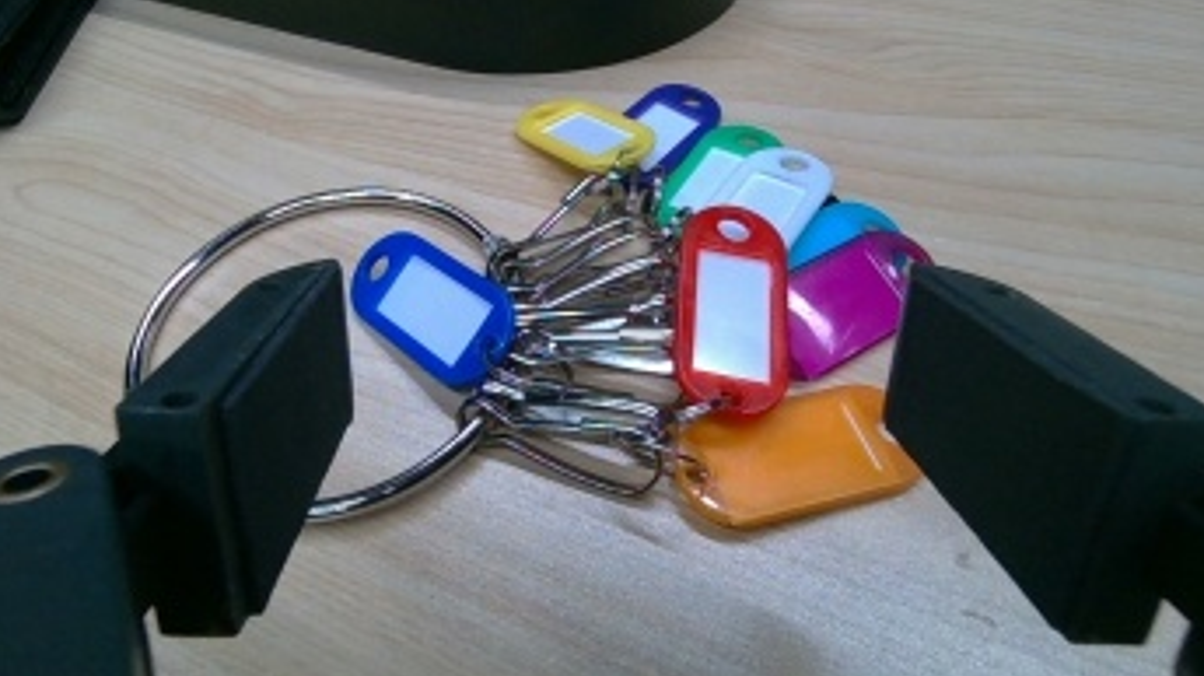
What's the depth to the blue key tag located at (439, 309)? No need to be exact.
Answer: Estimated at 15 cm.
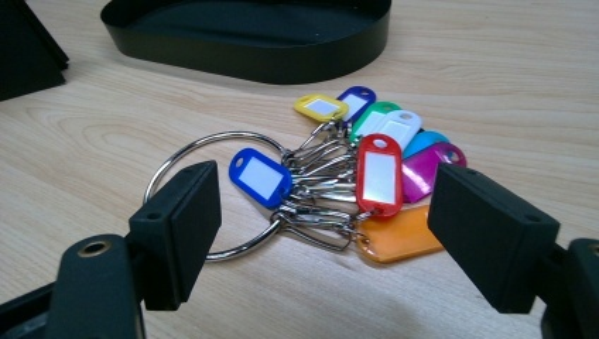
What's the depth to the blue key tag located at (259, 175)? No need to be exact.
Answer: Estimated at 16 cm.
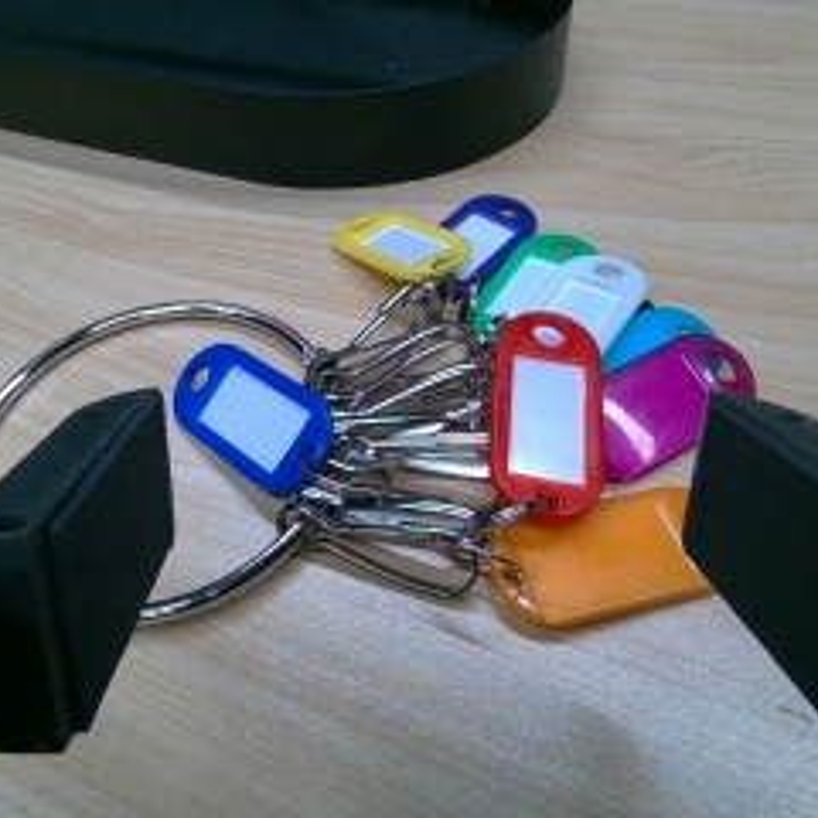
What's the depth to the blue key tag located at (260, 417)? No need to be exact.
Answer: Estimated at 15 cm.
